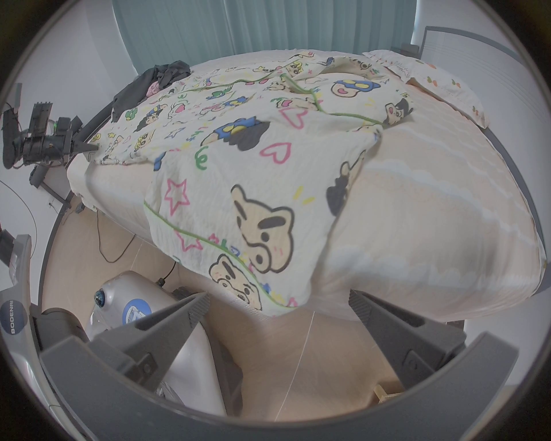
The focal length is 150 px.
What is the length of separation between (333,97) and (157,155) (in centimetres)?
17.7

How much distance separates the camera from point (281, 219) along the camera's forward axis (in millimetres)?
78

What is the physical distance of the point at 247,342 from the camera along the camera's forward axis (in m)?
0.378

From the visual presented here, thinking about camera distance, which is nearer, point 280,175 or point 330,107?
point 280,175

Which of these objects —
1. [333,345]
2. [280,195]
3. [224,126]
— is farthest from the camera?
[333,345]

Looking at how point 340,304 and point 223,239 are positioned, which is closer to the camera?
point 223,239

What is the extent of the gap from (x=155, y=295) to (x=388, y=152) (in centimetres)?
44.7

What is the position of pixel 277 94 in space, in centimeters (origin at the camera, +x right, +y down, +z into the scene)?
(0.3, -14.7, 14.1)

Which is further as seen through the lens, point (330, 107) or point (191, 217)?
point (330, 107)

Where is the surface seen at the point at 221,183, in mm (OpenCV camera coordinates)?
(-34, -24, 90)

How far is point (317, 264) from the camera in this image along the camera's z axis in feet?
0.281

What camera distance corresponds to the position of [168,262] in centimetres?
52.3

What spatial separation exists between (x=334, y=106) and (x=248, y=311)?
0.528m

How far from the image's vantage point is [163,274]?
1.637 ft

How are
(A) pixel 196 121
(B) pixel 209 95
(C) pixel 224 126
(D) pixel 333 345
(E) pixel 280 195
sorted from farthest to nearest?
(D) pixel 333 345 → (B) pixel 209 95 → (A) pixel 196 121 → (C) pixel 224 126 → (E) pixel 280 195

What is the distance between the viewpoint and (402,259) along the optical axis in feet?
0.237

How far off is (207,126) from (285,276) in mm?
148

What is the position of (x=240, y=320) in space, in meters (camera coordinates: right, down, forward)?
(-0.112, 0.317, 0.415)

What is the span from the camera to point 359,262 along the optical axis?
0.080m

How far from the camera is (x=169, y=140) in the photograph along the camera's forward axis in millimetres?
125

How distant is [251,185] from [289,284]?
0.059m

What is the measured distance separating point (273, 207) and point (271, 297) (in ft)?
0.177

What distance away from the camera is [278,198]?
79 mm
